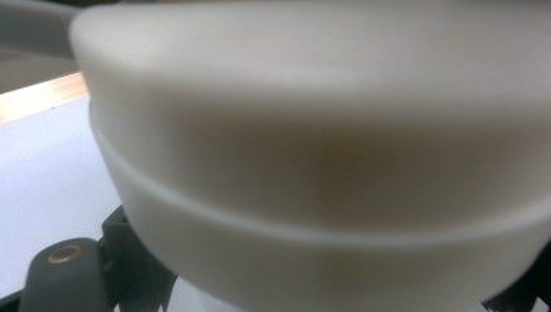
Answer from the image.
viewer distance to the spot at pixel (35, 152) ... 19 cm
range delta the spot at pixel (29, 62) minus the spot at pixel (26, 258) ... 99 cm
closer to camera (the spot at pixel (57, 73) vs the spot at pixel (35, 133)) ... the spot at pixel (35, 133)
the spot at pixel (106, 189) camera range ... 17 cm
